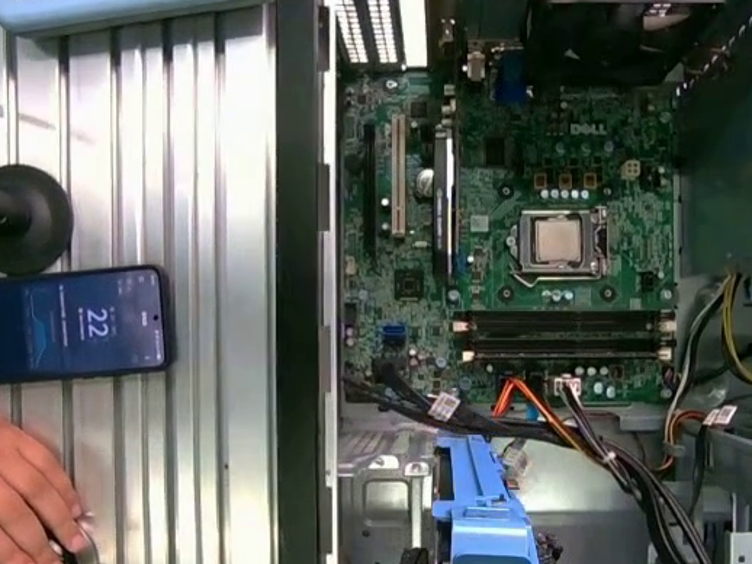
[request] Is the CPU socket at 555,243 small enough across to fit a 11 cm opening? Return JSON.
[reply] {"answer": true}
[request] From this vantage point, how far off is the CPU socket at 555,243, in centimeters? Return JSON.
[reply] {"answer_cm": 41.7}
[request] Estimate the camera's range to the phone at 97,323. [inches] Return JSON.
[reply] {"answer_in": 16.6}
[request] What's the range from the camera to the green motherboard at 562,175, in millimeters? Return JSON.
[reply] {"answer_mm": 415}
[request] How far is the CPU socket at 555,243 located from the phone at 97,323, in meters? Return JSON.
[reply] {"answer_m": 0.342}
